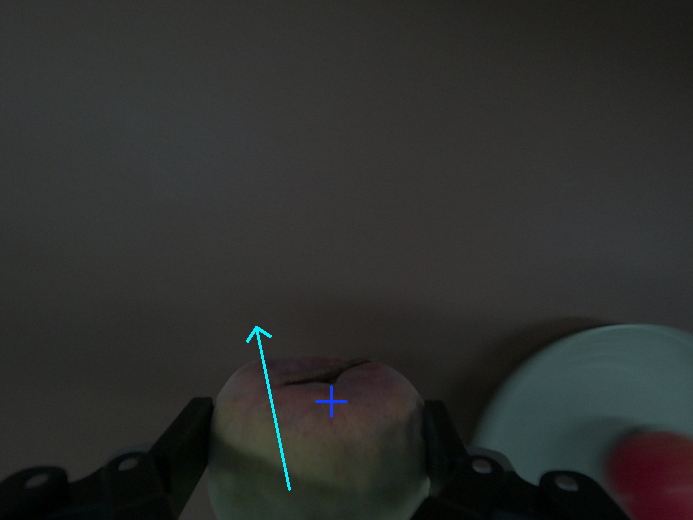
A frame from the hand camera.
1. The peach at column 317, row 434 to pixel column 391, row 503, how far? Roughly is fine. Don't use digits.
Three centimetres.
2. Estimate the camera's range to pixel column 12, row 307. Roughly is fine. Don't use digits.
Thirty centimetres.
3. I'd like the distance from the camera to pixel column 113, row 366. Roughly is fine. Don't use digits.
Thirty-one centimetres.
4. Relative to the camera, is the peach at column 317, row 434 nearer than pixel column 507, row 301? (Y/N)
Y.
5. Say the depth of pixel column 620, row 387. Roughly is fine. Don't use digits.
Thirty-three centimetres.
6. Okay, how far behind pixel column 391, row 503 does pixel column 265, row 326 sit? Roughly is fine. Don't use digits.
Nineteen centimetres.
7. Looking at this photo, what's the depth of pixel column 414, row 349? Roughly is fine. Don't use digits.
Thirty-two centimetres.
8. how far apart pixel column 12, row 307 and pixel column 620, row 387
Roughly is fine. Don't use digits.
Forty-seven centimetres.
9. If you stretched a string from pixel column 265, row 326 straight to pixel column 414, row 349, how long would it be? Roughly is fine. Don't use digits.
Eleven centimetres.
